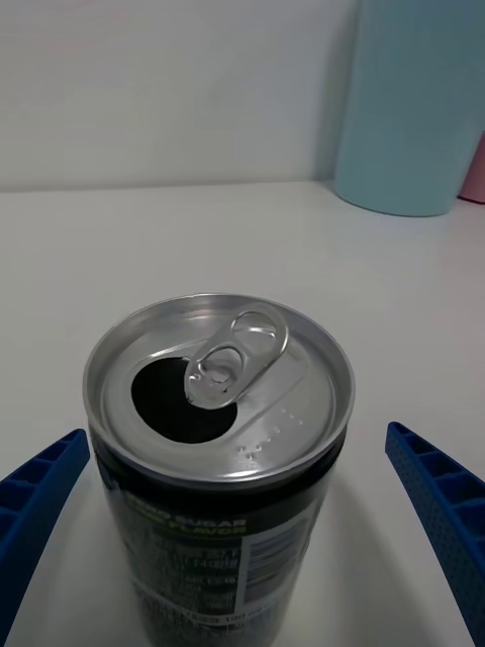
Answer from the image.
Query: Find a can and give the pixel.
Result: <216, 446>
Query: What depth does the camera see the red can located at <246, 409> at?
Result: Not in this picture
